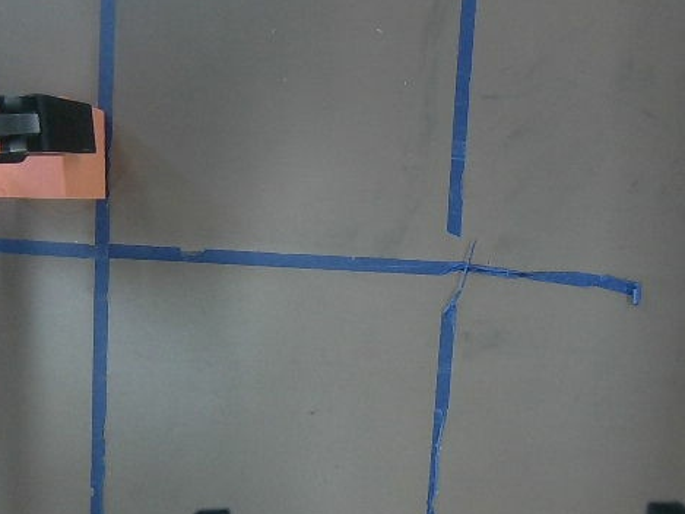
<question>depth from camera for pixel x=117, y=70</question>
<answer>That's 47.8 cm.</answer>
<question>Compute the depth of pixel x=212, y=317 in camera coordinates.</question>
<answer>It's roughly 48.7 cm from the lens.</answer>
<question>I want to know how far pixel x=113, y=110 is from the camera.</question>
<answer>Depth: 48.0 cm.</answer>
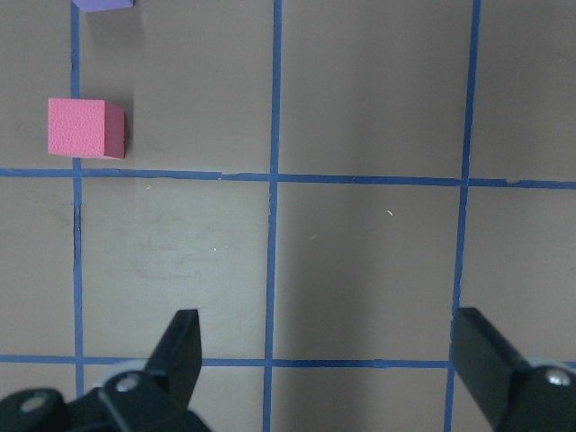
<question>depth from camera for pixel x=174, y=229</question>
<answer>That's 52.2 cm.</answer>
<question>Compute the depth of pixel x=329, y=231 in camera coordinates.</question>
<answer>It's roughly 52.9 cm from the lens.</answer>
<question>I want to know how far pixel x=157, y=109 is from the camera.</question>
<answer>Depth: 50.8 cm.</answer>
